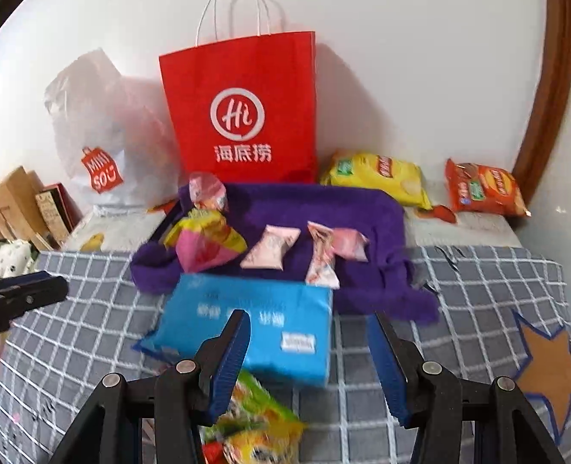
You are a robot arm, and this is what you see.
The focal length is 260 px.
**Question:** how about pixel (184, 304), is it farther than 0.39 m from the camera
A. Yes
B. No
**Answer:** B

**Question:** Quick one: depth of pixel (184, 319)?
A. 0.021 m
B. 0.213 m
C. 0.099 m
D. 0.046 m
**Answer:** B

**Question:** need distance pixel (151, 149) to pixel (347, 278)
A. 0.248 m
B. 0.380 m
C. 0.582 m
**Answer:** B

